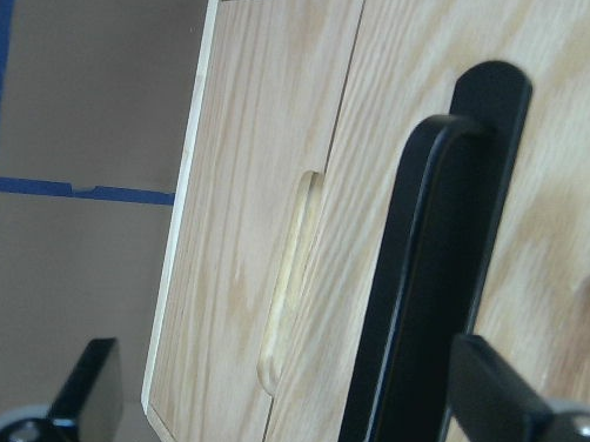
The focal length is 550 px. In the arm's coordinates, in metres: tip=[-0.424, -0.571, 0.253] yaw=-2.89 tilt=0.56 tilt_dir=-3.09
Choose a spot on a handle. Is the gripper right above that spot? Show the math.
Handle: at (458, 154)
Going straight down, the gripper lands at: (67, 179)
Error right in the picture ≈ 0.073 m
Error up in the picture ≈ 0.049 m
Picture right, in the arm's axes = (cos(yaw), sin(yaw)) = (cos(-2.89), sin(-2.89)) = (-0.969, -0.249)
Picture up, in the arm's axes = (-sin(yaw), cos(yaw)) = (0.249, -0.969)
Move = error right · picture right + error up · picture up = 0.073 · (-0.969, -0.249) + 0.049 · (0.249, -0.969) = (-0.059, -0.066) m
New position = tip + move = (-0.424, -0.571) + (-0.059, -0.066) = (-0.483, -0.637) m
Distance to move = √((-0.059)² + (-0.066)²) = 0.089 m
Lined up (within 0.02 m)? 0.089 ≥ 0.02, so no
